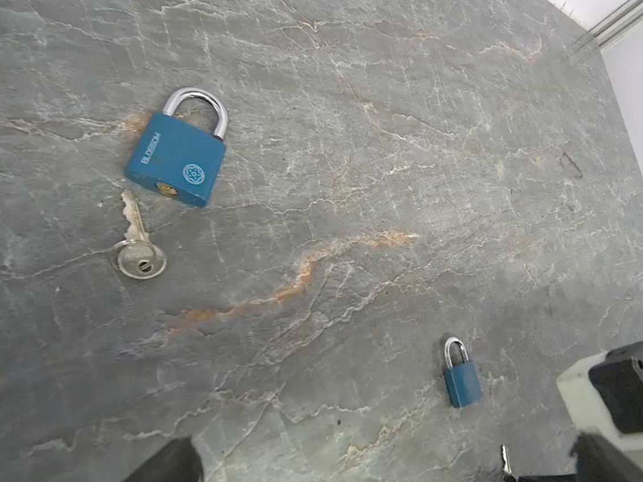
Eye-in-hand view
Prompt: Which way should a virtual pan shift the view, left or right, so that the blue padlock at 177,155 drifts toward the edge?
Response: right

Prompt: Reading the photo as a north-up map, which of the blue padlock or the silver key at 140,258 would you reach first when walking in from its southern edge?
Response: the silver key

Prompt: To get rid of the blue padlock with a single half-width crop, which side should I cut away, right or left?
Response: left

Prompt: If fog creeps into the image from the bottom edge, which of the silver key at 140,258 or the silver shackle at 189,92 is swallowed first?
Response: the silver key

